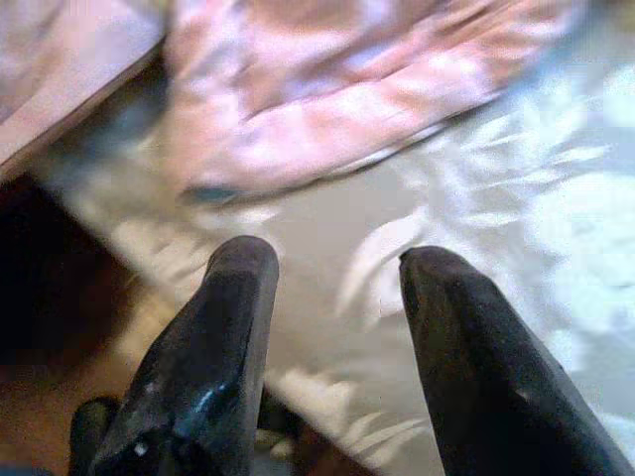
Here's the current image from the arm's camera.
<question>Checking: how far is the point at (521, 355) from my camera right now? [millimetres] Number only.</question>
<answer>61</answer>
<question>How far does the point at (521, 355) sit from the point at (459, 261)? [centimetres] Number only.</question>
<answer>3.1</answer>
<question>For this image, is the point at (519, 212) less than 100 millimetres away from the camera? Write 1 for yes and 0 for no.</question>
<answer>0</answer>
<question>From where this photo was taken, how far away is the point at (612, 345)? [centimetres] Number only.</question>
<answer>24.1</answer>
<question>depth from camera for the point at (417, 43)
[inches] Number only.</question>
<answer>9.5</answer>
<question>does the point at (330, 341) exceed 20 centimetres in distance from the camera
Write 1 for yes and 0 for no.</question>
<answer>1</answer>
